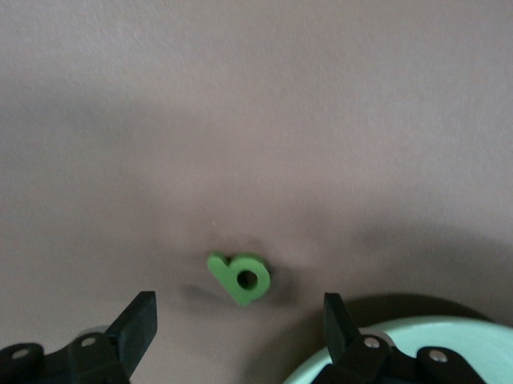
Is the pale green plate at x=485, y=343 right of the gripper or left of it?
=> right
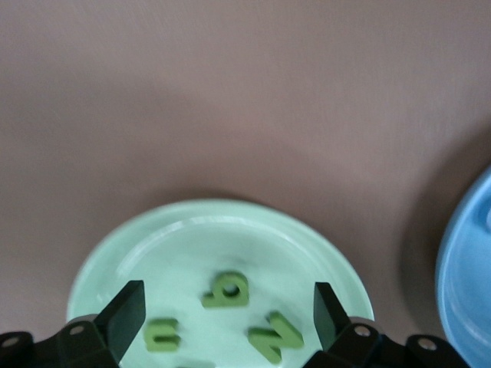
Is the blue plate at x=464, y=256 right of the gripper or left of it?
=> right
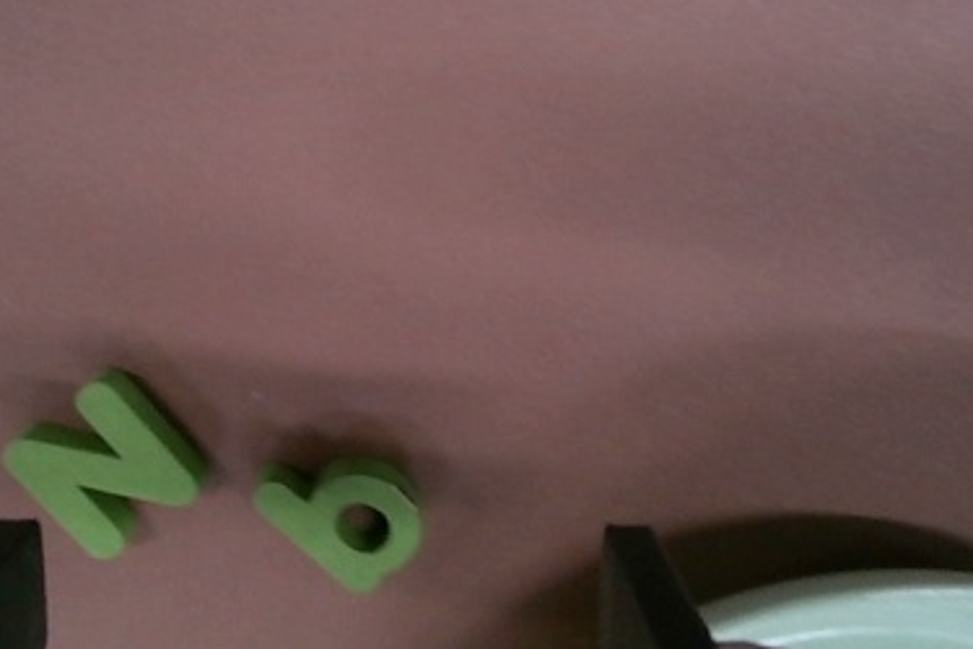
Is the pale green plate at x=904, y=642 right of the gripper or left of it?
=> right
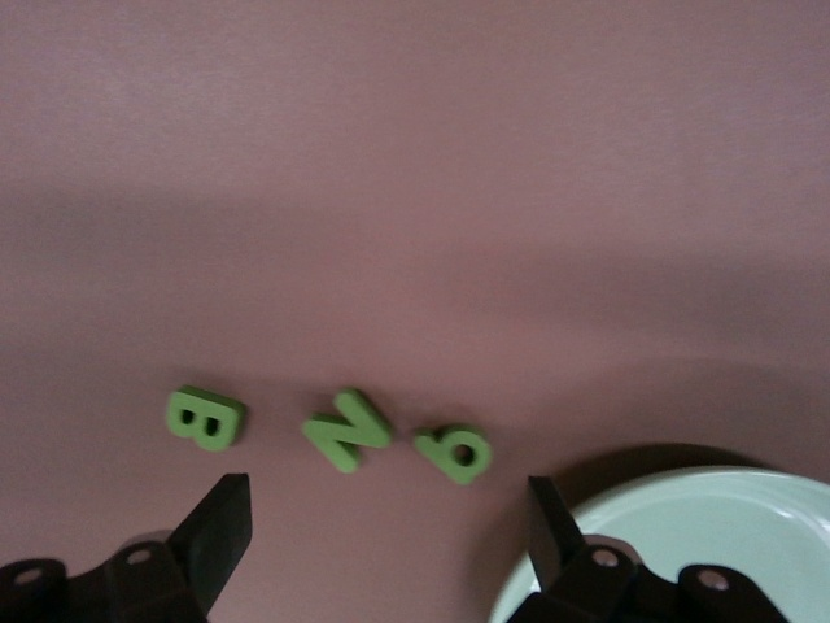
Is the pale green plate at x=759, y=522 right of the gripper or left of it?
=> right
